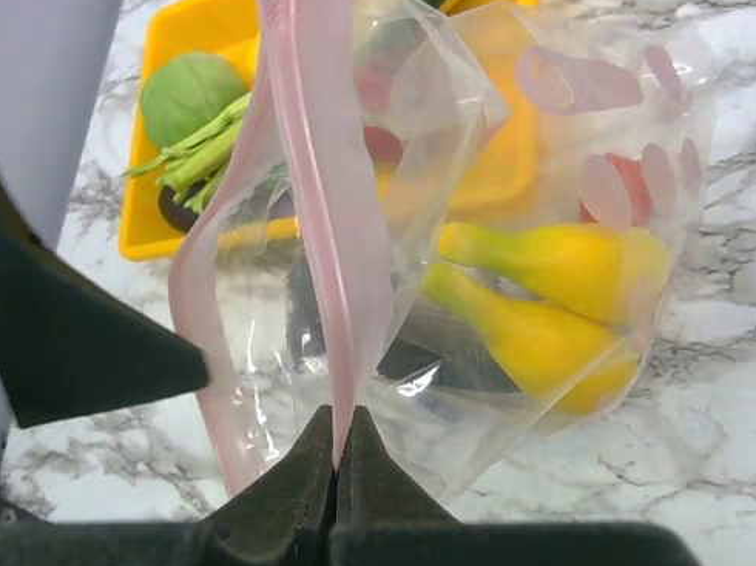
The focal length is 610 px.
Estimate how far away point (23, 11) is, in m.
0.69
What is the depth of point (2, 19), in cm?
66.9
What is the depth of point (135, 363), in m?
0.19
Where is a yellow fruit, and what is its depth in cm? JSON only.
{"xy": [542, 344], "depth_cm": 21.2}
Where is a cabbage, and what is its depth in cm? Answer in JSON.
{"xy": [185, 94], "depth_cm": 49.7}
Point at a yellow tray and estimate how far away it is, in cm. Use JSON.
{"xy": [216, 20], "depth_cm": 56.2}
